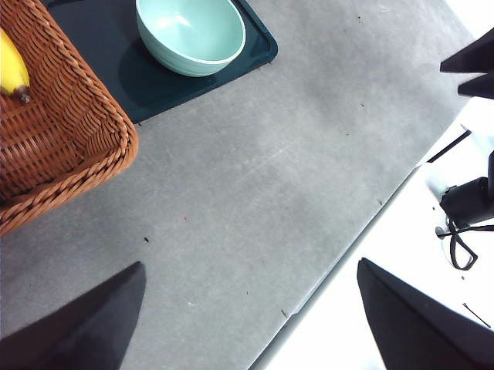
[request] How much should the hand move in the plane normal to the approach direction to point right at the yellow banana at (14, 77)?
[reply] You'd move 7.5 inches left and 2.1 inches up.
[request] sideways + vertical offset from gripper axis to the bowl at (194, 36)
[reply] Go 2.9 inches left and 3.6 inches up.
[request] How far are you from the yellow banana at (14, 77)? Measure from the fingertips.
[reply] Around 10.7 inches to the yellow banana at (14, 77).
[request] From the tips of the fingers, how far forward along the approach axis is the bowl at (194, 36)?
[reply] That'd be 14.6 inches.
